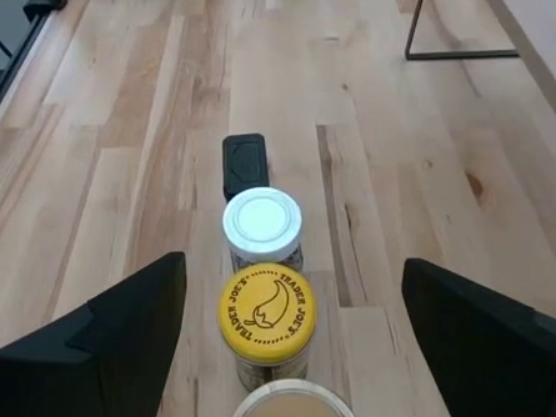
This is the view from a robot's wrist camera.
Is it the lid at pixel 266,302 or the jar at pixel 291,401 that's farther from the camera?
The lid.
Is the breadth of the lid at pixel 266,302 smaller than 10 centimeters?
Yes.
